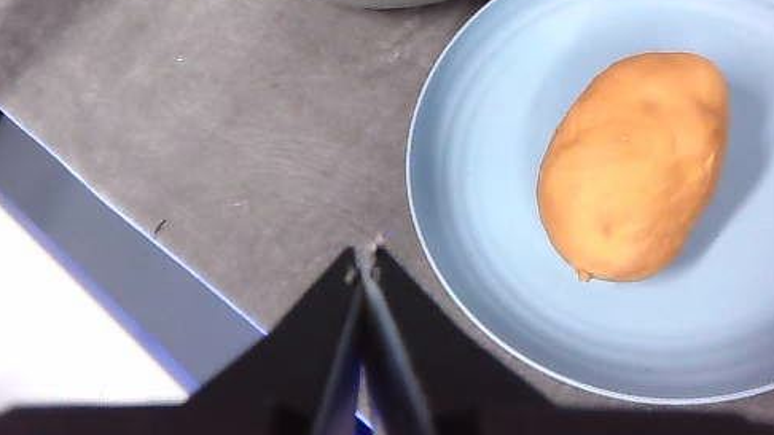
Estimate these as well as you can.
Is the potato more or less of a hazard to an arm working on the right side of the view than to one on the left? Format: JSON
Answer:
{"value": "more"}
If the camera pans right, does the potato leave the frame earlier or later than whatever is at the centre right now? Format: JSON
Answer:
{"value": "later"}
